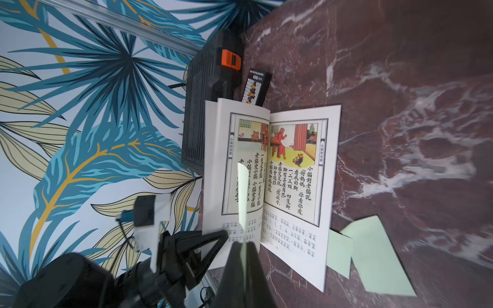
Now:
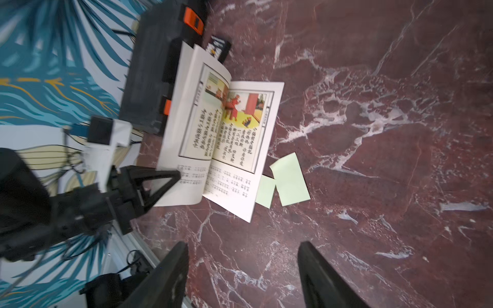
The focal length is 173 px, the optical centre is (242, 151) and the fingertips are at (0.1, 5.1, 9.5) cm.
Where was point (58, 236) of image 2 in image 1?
out of view
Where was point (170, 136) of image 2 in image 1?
[209, 198]
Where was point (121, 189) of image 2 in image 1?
[168, 271]
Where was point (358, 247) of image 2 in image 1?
out of view
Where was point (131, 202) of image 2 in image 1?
[179, 282]
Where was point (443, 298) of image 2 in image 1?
out of view
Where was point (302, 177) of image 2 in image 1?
[395, 257]
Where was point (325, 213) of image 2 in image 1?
out of view
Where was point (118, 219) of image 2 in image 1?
[170, 301]
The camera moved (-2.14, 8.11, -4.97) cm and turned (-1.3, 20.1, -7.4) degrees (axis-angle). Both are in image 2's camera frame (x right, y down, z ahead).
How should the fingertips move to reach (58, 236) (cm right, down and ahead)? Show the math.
Same point in image 1: out of view, so can't triangulate
Depth ≈ 21.2 cm
Right of the camera ≈ -22.6 cm
Down from the camera ≈ 9.8 cm
From the fingertips = (right, down, depth) - fingertips = (-22.6, 9.8, 21.2) - (0.1, 5.1, 9.5) = (-22.7, 4.7, 11.7) cm
Between the fingers? no
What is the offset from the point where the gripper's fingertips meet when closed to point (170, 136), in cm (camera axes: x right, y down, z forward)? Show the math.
Same point in image 1: (209, 198)
Lens distortion: small
Without the rotation = (209, 198) rotated by (1.3, -20.1, 7.4) degrees = (132, 191)
Parallax in y = 191 - 136 = 55 px
Pixels from centre = 191 - 151 = 40 px
Depth = (focal length × move down - pixels from centre × move ahead) / parallax = (173 × 8.11 - 40 × (-4.97)) / 55 = (1403.03 - (-198.8)) / 55 = 1601.83 / 55 = 29.1 cm
Right of the camera ≈ -12.0 cm
Down from the camera ≈ -2.2 cm
From the fingertips = (right, down, depth) - fingertips = (-12.0, -2.2, 29.1) - (0.1, 5.1, 9.5) = (-12.1, -7.3, 19.6) cm
Between the fingers? no
